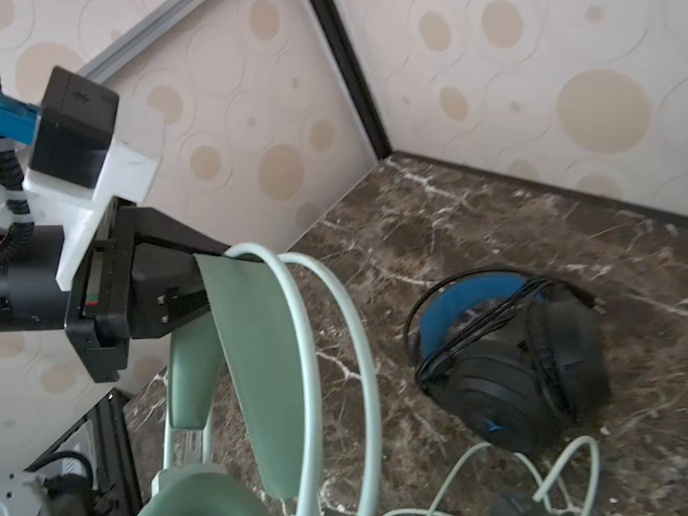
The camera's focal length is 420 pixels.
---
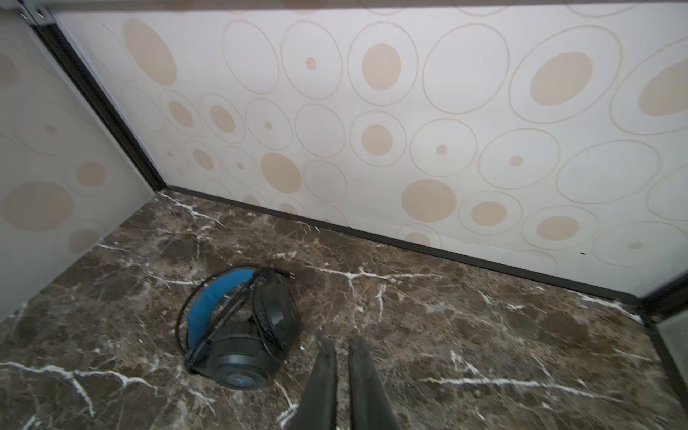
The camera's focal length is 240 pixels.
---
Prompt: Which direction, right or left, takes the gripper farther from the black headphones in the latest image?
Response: right

